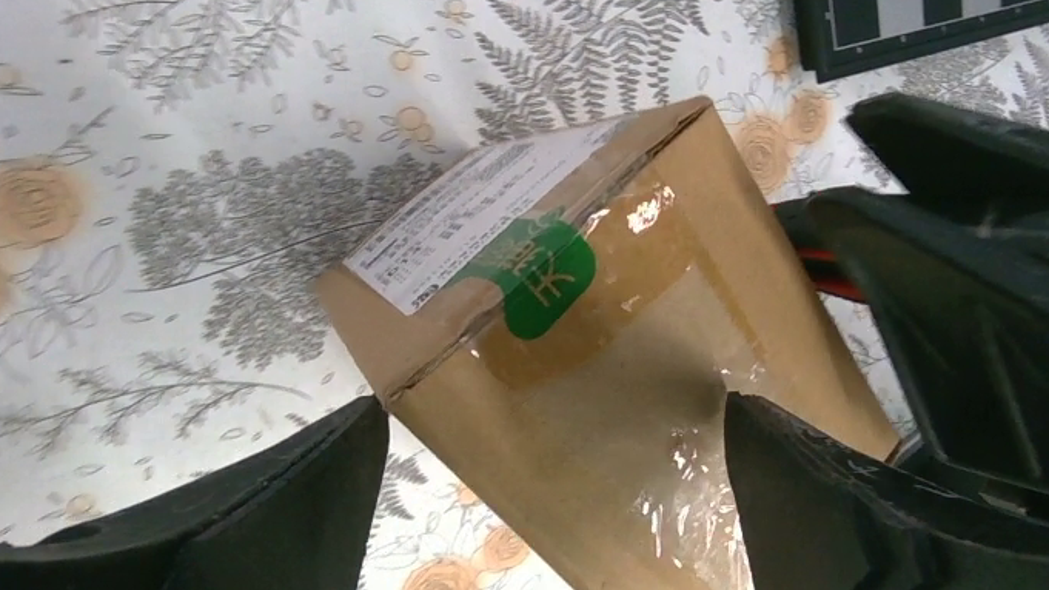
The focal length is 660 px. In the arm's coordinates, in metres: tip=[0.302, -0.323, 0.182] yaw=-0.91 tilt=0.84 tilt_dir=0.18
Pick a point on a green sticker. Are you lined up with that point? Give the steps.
Green sticker: at (536, 261)
Going straight down, the gripper lands at: (564, 409)
Offset right in the image ~ -0.011 m
Offset up in the image ~ 0.033 m
Image right, in the arm's axes = (cos(yaw), sin(yaw)) = (cos(-0.91), sin(-0.91)) = (0.614, -0.790)
Image up, in the arm's axes = (-sin(yaw), cos(yaw)) = (0.790, 0.614)
Move = offset right * image right + offset up * image up = -0.011 * (0.614, -0.790) + 0.033 * (0.790, 0.614) = (0.019, 0.029) m
New position = tip + move = (0.302, -0.323) + (0.019, 0.029) = (0.321, -0.294) m
Length of the move = sqrt(0.019**2 + 0.029**2) = 0.035 m
Lined up (within 0.02 m)? 0.035 >= 0.02, so no
